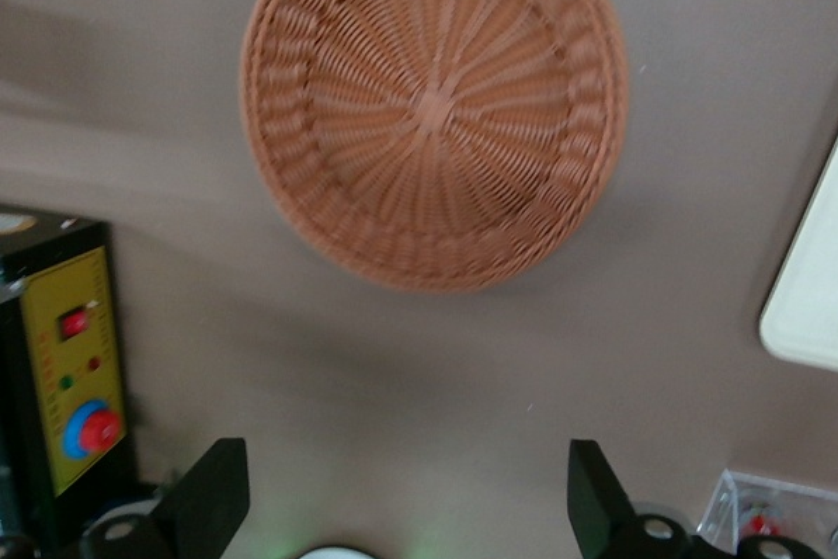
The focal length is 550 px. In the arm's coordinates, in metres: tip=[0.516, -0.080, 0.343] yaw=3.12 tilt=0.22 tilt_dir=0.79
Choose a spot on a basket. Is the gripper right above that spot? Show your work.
Basket: pixel (435, 104)
Where the gripper would land: (492, 214)
Error right in the image ≈ -0.048 m
Error up in the image ≈ 0.091 m
Image right, in the arm's axes = (cos(yaw), sin(yaw)) = (cos(3.12), sin(3.12)) = (-1.000, 0.022)
Image up, in the arm's axes = (-sin(yaw), cos(yaw)) = (-0.022, -1.000)
Move = error right × image right + error up × image up = -0.048 × (-1.000, 0.022) + 0.091 × (-0.022, -1.000) = (0.046, -0.092) m
Goal = tip + move = (0.516, -0.080) + (0.046, -0.092) = (0.562, -0.172) m
Length of the move = √(0.046² + (-0.092)²) = 0.103 m
Lined up (within 0.02 m)? 0.103 ≥ 0.02, so no
